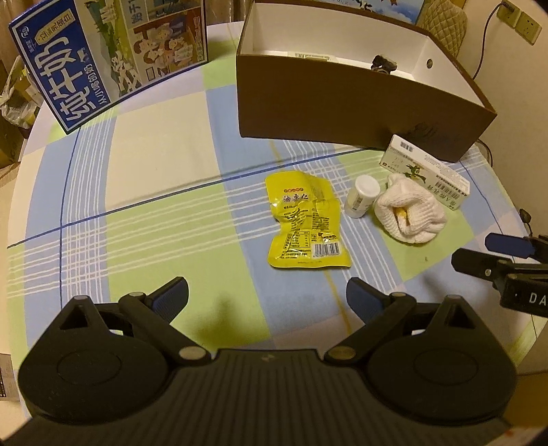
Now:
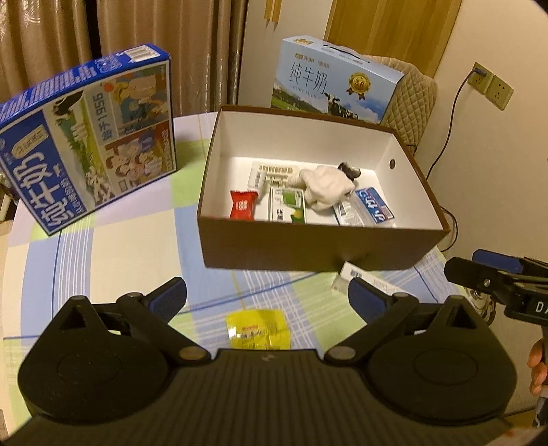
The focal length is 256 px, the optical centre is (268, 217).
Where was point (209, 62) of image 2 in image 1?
out of view
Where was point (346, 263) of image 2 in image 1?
[394, 136]
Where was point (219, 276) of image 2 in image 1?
[256, 145]
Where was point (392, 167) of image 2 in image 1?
[429, 67]
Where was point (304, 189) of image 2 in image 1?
hidden
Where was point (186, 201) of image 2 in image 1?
[219, 83]
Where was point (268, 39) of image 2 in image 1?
out of view
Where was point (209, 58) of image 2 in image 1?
out of view
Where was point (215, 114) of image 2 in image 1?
[244, 21]
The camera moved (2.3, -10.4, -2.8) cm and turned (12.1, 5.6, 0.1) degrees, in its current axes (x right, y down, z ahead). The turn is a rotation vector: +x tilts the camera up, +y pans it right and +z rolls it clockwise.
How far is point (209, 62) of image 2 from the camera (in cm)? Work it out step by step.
Match in image 1: out of view, so can't triangulate
Estimated depth ≈ 116.9 cm
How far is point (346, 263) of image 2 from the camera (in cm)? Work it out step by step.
Match in image 1: (394, 136)
Lens distortion: too large to triangulate
Estimated depth ≈ 34.2 cm
